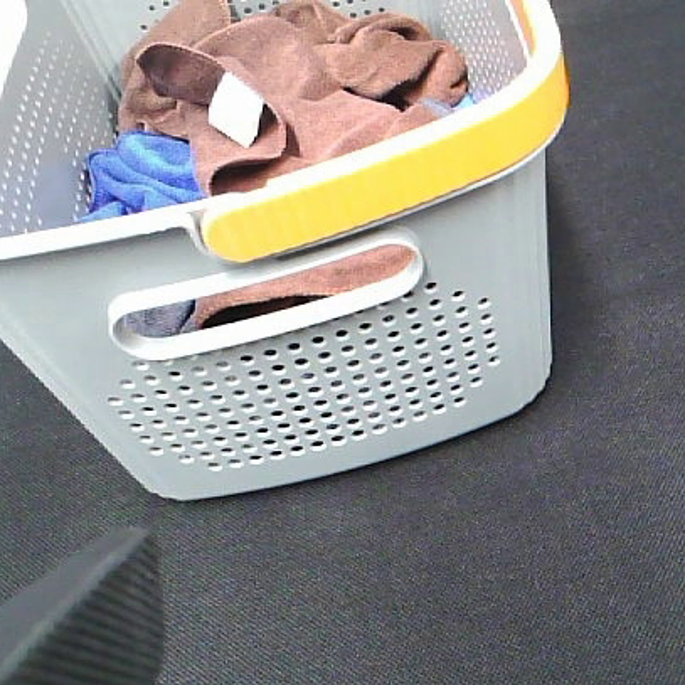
(1) Looking at the gripper, is the grey basket near <330, 377> off to its left or its right?
A) right B) left
Solution: B
(2) lateral delta fingertips to the blue cloth near <147, 167>
A) left: 0.160 m B) right: 0.160 m
Solution: A
(3) Along the approach direction, how far is the blue cloth near <147, 167> past the fingertips?
A) 0.711 m B) 0.400 m
Solution: B
